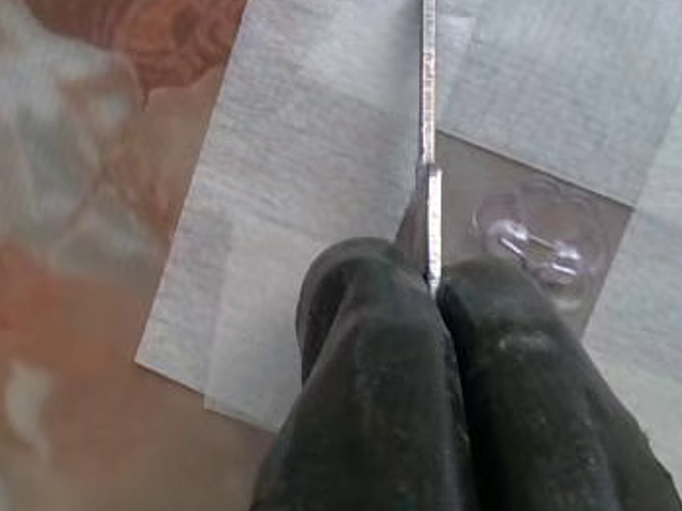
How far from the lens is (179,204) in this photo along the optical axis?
128 mm

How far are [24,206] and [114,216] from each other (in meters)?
0.015

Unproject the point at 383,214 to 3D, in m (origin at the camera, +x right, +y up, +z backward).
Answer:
(0.006, 0.007, -0.127)

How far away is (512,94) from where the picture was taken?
0.404ft

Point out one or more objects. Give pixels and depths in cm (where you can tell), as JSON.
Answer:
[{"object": "keys", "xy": [426, 87], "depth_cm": 12.2}, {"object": "clear hook", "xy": [543, 232]}]

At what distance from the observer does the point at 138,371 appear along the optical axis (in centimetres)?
13.3

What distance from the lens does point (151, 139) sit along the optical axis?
12.7 centimetres

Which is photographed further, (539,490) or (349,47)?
(349,47)

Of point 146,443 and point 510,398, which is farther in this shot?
point 146,443

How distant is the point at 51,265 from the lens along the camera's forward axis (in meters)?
0.131

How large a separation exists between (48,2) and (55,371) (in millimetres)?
60

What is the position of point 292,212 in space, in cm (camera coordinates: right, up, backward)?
(-0.8, 0.7, -12.7)

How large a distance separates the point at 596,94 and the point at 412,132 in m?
0.029

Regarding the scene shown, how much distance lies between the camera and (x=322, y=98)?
0.408 ft

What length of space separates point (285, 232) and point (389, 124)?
0.024 m

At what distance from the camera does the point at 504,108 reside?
12.3 cm

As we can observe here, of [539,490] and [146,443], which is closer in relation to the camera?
[539,490]

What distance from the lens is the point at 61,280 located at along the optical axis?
0.131m
